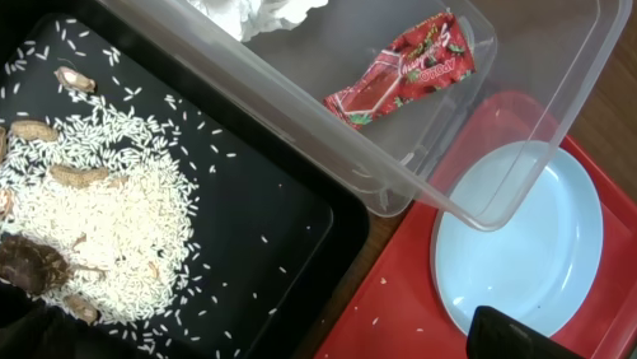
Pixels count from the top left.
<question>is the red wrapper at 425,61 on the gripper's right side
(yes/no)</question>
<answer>Yes.</answer>
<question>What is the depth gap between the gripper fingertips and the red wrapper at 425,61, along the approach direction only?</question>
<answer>257mm.</answer>
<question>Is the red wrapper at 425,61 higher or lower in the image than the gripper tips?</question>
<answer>Higher.</answer>
